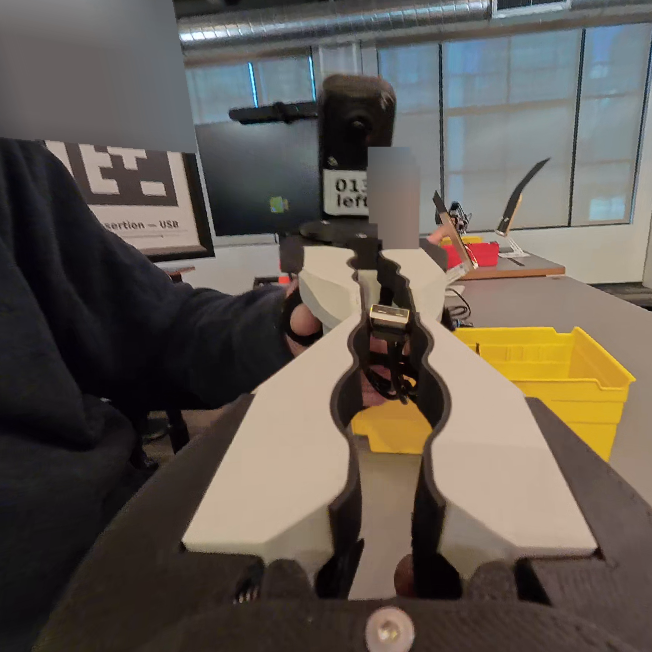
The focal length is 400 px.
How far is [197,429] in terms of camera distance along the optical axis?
4.504 ft

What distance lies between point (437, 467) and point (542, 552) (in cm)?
2.2

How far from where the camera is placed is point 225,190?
3.99m

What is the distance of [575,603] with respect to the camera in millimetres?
48

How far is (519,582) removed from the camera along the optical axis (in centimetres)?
5.5

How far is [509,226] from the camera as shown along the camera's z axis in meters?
2.19

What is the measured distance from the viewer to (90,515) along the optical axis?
0.29 m

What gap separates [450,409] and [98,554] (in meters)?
0.07

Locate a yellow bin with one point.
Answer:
(562, 370)

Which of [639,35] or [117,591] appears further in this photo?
[639,35]

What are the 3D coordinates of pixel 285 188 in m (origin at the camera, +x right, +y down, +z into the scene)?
(-0.314, -1.221, 3.890)

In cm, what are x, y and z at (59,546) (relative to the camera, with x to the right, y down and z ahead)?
(-15.6, 13.5, 26.1)

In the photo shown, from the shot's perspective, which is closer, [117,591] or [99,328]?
[117,591]

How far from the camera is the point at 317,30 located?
422.3 cm

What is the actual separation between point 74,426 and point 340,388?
0.29 metres

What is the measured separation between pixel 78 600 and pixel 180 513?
1.6 centimetres

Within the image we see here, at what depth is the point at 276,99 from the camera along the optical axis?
4973 millimetres

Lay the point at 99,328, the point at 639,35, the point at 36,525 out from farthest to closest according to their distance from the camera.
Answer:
the point at 639,35 > the point at 99,328 > the point at 36,525
